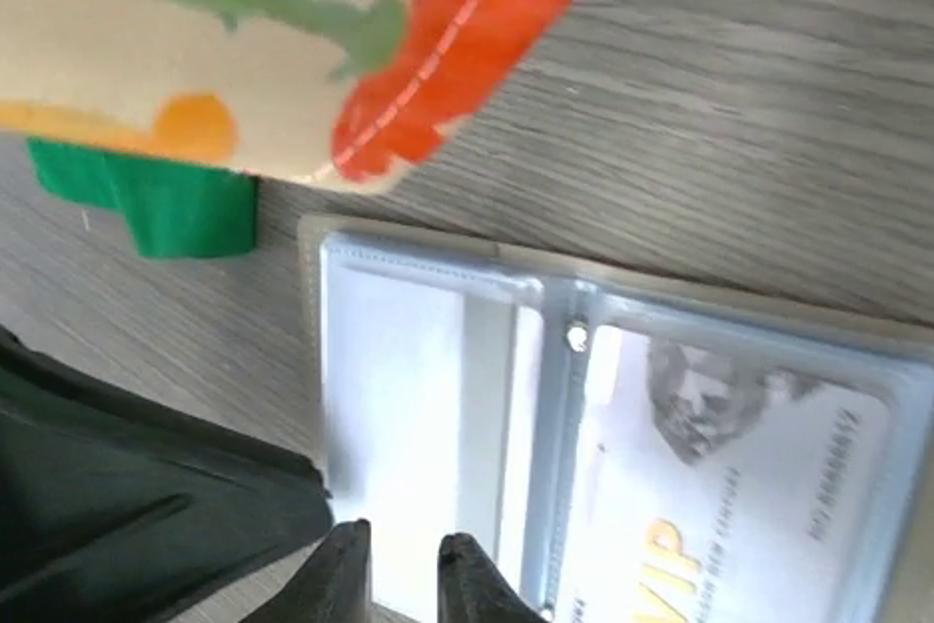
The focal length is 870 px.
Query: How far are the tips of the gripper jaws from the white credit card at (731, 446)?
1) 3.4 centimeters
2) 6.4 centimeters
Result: 2)
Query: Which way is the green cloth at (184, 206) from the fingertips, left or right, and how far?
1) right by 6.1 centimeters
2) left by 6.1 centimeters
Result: 2)
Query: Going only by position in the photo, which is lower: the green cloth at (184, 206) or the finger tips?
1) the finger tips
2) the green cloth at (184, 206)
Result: 1)
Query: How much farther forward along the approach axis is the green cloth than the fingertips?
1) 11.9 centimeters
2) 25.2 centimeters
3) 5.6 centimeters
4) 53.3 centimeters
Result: 1)
